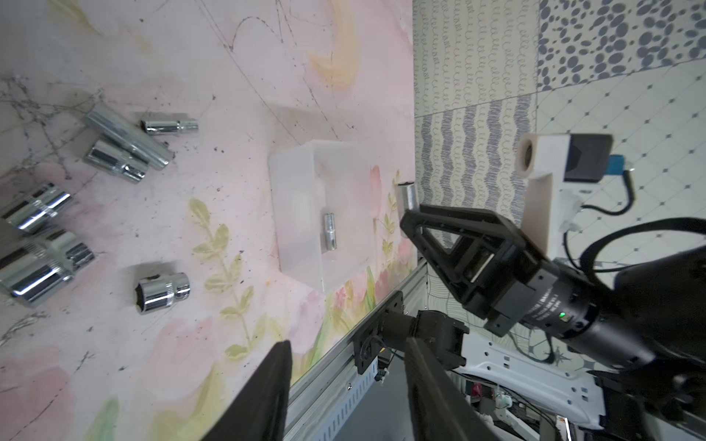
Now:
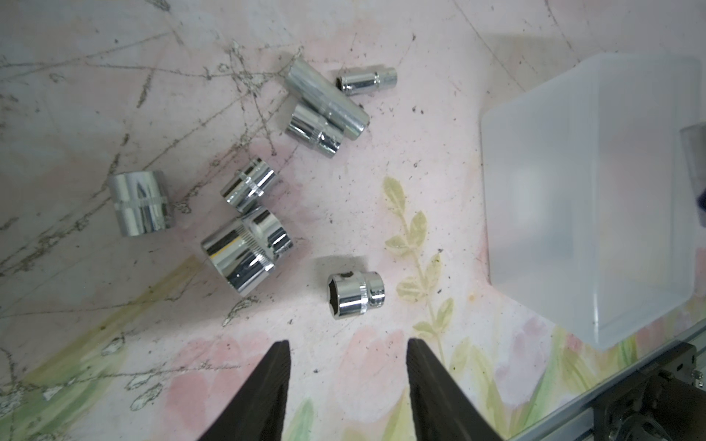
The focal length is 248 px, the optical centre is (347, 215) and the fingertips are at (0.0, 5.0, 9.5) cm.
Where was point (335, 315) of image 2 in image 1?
[141, 312]
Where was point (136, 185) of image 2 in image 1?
out of view
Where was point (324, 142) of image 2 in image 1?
[128, 172]
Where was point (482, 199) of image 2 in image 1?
[273, 213]
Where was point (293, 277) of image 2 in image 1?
[94, 287]
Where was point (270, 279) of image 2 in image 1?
[63, 293]
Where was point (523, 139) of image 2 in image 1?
[290, 178]
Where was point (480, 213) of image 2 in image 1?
[272, 223]
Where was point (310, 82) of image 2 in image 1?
[113, 123]
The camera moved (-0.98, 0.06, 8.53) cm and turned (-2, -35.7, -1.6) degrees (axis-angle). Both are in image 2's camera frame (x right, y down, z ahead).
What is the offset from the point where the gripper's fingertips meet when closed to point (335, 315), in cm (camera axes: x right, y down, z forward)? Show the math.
Same point in image 1: (141, 312)
Lens distortion: small
Corrected for the turn = (141, 312) rotated by (2, 35.7, 1.6) degrees = (329, 279)
Disparity in y = 279 - 315 = -36 px
Pixels from centre = 279 - 215 = 64 px
Depth = (focal length * move down - pixels from centre * move ahead) / disparity = (248 * 0.06 - 64 * 8.53) / (-36) = (14.88 - 545.92) / (-36) = -531.04 / (-36) = 14.8 cm
Right of the camera ~ -0.8 cm
Down from the camera ~ 5.7 cm
Offset = (right, down, depth) - fingertips = (-0.8, 5.7, 14.8) - (0.0, 5.0, 9.5) = (-0.8, 0.7, 5.3) cm
Between the fingers? no
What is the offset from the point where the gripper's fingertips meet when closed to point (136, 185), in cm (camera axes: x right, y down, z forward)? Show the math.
Same point in image 1: out of view, so can't triangulate
Depth by eye ~ 10.6 cm
Right of the camera = (x - centre x) * depth / focal length = (136 - 347) * 10.6 / 248 = -9.0 cm
Down from the camera = (y - centre y) * depth / focal length = (185 - 215) * 10.6 / 248 = -1.3 cm
Offset = (right, down, depth) - fingertips = (-9.0, -1.3, 10.6) - (0.0, 5.0, 9.5) = (-9.0, -6.3, 1.1) cm
Between the fingers? no
